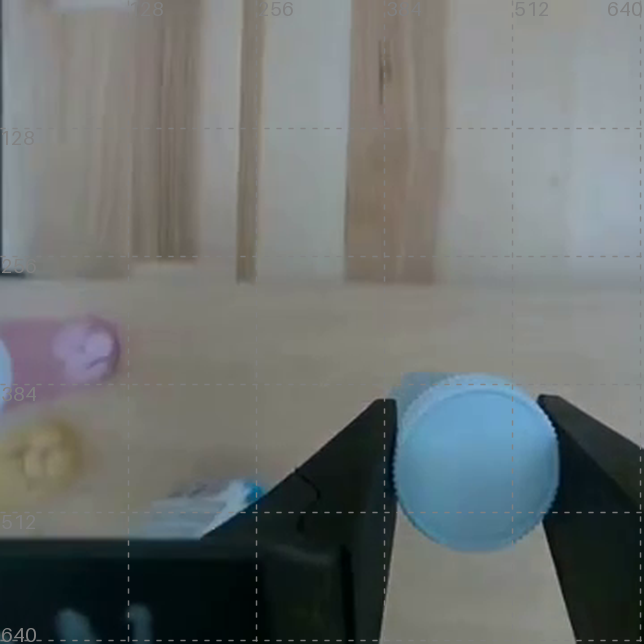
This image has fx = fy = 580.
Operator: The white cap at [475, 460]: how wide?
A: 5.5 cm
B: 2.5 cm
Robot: B
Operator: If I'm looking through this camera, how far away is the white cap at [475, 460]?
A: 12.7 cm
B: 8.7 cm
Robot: B
